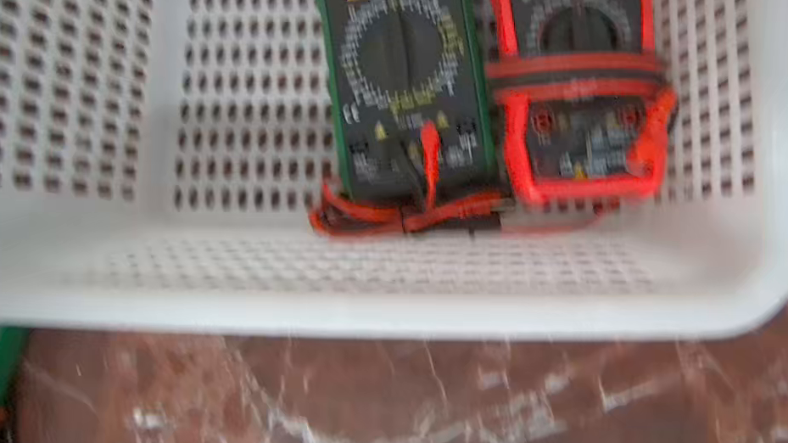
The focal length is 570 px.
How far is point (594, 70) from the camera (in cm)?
25.7
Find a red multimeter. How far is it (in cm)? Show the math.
Pixel: (578, 78)
Endpoints: (498, 36), (651, 12)
Span in the image = √((651 − 498)² + (36 − 12)²) = 155 px
True span ≈ 7.4 cm
Depth = focal length × true span ÷ span in the image = 570 × 7.4 ÷ 155 = 27.2 cm
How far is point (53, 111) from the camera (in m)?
0.28
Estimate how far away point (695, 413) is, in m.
0.30
